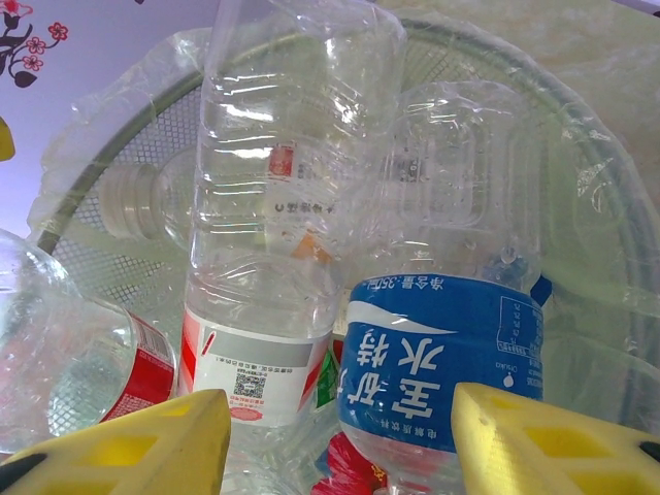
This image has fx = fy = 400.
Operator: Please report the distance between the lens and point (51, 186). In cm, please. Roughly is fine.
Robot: 21
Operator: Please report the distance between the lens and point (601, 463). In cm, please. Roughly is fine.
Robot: 6
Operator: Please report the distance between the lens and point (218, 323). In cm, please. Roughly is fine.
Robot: 16
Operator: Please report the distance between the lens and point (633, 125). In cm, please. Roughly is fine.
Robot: 41
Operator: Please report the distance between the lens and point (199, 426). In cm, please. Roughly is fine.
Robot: 8
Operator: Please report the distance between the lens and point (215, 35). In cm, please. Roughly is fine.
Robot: 22
